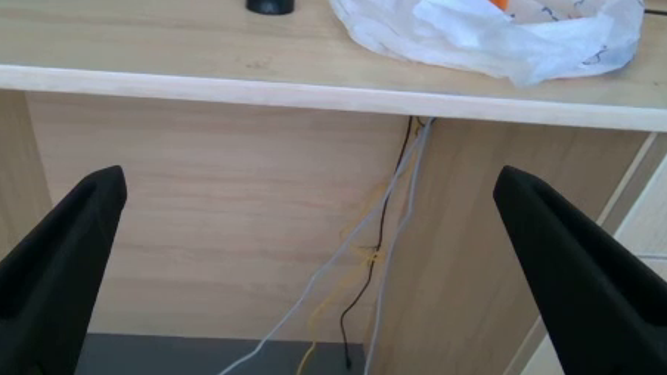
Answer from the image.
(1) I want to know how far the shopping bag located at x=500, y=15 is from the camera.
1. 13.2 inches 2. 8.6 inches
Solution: 1
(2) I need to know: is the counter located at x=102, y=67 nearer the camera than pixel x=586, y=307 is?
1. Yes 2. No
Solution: 2
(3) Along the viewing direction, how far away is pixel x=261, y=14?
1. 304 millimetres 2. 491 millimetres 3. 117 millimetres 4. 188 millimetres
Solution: 2
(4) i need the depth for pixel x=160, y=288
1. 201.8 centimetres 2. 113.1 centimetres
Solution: 2
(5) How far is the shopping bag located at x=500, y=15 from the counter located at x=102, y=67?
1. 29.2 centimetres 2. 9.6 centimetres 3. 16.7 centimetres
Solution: 1
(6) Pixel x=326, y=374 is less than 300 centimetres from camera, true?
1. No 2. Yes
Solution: 2
